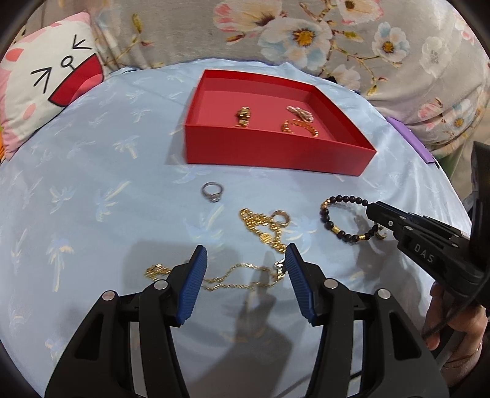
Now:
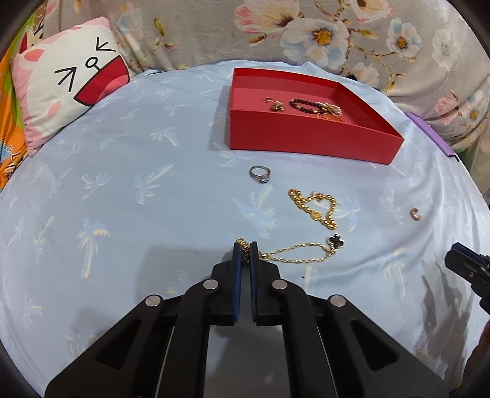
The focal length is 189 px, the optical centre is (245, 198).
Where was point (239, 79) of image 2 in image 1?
[208, 81]
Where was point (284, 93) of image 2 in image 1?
[255, 96]
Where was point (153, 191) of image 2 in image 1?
[111, 208]
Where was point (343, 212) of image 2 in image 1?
[297, 233]
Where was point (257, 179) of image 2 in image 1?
[209, 198]
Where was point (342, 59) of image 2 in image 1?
[322, 61]
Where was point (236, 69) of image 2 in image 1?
[206, 72]
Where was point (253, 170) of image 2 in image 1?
[205, 188]
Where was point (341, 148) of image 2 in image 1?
[303, 162]
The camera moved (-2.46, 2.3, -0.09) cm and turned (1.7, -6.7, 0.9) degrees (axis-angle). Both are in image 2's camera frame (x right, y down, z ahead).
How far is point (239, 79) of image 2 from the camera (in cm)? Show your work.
Same point in image 1: (208, 81)
Lens distortion: too large to triangulate
Depth ≈ 33.7 cm
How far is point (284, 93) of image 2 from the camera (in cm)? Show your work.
Same point in image 1: (255, 96)
Lens distortion: too large to triangulate
Depth ≈ 35.0 cm
